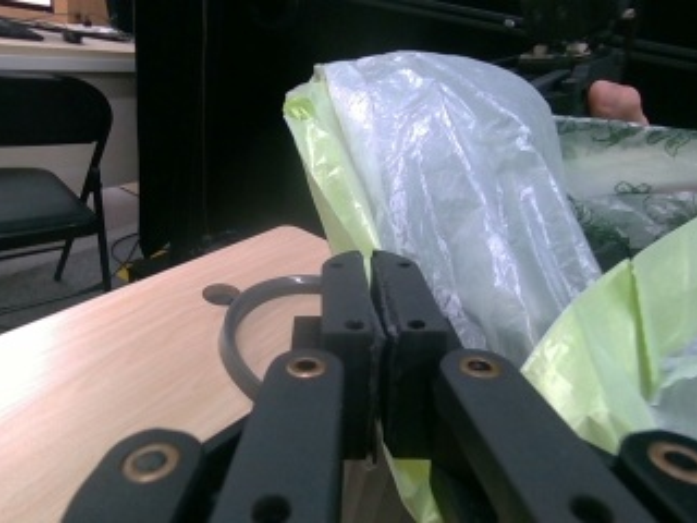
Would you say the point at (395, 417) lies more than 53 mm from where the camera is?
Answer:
yes
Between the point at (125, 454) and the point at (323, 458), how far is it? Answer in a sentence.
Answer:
distance from the point at (323, 458) to the point at (125, 454) is roughly 24 mm
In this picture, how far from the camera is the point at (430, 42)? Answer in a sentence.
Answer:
Measured from the camera, the point at (430, 42) is 1206 mm away.
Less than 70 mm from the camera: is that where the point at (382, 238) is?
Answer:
no
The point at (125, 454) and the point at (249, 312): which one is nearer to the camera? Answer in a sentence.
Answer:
Weighing the point at (125, 454) against the point at (249, 312) for camera distance, the nearer is the point at (125, 454).
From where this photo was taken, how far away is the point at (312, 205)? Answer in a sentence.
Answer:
The point at (312, 205) sits 1535 mm from the camera.
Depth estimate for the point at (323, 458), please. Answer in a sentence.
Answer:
The point at (323, 458) appears at a camera distance of 53 mm.
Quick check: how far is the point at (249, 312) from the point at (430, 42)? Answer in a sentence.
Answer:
The distance from the point at (249, 312) to the point at (430, 42) is 950 mm.
